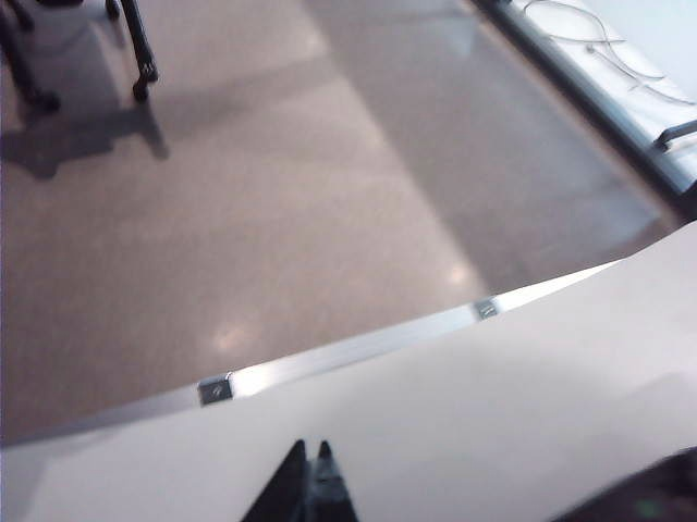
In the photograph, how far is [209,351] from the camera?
1.05m

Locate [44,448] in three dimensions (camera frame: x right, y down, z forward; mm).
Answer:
(-180, 107, 284)

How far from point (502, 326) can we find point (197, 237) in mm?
985

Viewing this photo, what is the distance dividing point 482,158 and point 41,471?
144.4cm

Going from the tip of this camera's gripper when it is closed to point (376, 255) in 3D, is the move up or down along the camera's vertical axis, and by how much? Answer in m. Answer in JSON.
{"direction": "up", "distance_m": 0.057}

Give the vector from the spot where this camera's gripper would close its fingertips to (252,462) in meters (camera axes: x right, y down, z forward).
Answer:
(-0.054, 0.082, 0.201)

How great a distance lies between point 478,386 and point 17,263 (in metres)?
1.14

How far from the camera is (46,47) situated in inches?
60.77

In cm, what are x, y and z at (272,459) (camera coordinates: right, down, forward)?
(-5.1, 11.9, 29.9)

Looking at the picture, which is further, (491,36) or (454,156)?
(491,36)

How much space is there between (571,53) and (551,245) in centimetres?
96.6

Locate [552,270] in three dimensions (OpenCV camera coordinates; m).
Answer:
(0.517, 0.021, 1.315)

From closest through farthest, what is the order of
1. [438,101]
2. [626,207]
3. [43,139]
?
[43,139] < [626,207] < [438,101]

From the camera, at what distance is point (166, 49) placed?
161.5 centimetres

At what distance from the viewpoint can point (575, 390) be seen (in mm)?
353

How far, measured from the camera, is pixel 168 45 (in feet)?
5.35

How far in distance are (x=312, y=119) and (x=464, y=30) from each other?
2.743 ft

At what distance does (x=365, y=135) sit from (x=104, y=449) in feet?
4.39

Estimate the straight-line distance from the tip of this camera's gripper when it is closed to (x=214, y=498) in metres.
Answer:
0.22

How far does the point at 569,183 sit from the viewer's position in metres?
1.52

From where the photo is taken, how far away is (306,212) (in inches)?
51.54

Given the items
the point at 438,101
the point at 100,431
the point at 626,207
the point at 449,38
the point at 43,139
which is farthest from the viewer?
the point at 449,38

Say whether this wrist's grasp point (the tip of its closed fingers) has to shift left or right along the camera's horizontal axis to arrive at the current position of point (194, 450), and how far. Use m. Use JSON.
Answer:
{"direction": "left", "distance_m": 0.088}

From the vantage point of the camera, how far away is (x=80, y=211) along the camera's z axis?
121.0 cm

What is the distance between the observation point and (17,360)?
991mm

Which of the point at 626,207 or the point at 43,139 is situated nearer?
the point at 43,139

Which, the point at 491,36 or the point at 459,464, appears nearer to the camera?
the point at 459,464
